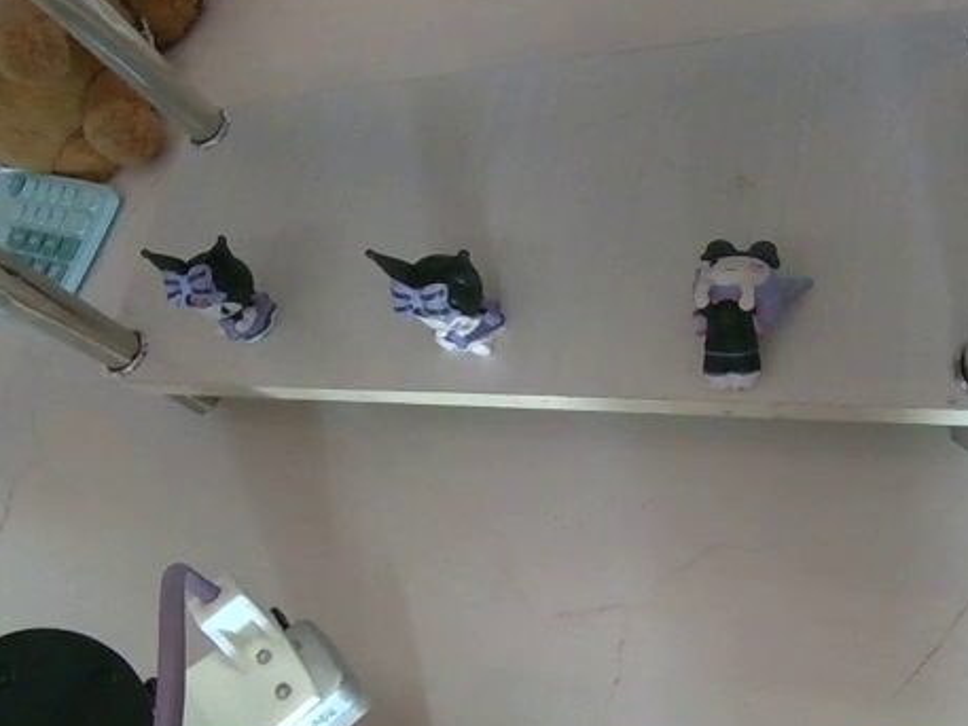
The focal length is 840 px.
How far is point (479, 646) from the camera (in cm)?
42.1
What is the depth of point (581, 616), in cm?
40.8
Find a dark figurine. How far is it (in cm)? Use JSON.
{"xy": [214, 282], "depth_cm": 40.8}
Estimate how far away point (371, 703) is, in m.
0.431
